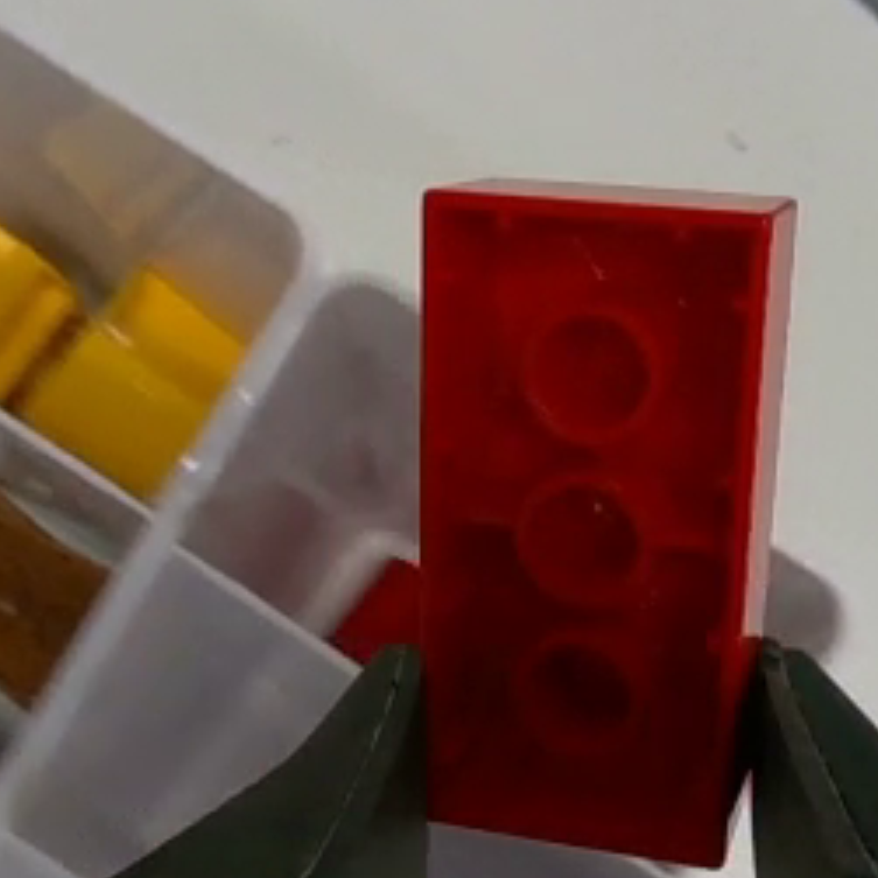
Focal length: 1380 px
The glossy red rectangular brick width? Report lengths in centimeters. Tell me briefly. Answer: Somewhere near 3.2 cm.
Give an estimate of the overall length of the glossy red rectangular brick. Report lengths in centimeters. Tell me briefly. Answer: close to 6.2 cm
